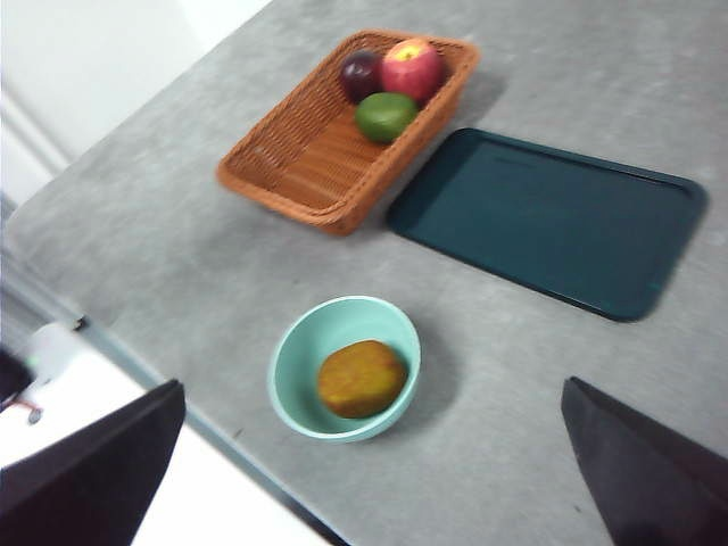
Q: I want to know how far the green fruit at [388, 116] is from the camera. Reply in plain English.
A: Along the camera's viewing axis, the green fruit at [388, 116] is 55.3 cm out.
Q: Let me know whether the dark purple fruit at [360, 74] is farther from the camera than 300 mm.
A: yes
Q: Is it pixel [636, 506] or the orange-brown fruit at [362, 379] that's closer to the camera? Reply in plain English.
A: Looking at pixel [636, 506] and the orange-brown fruit at [362, 379], the camera sits closer to pixel [636, 506].
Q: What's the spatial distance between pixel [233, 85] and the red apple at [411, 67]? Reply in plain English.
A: The estimated distance from the red apple at [411, 67] to pixel [233, 85] is 34.4 cm.
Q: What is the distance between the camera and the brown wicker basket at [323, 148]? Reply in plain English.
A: From the viewpoint of this photo, the brown wicker basket at [323, 148] is 62.4 cm away.
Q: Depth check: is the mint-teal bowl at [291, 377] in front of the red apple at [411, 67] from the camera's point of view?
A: yes
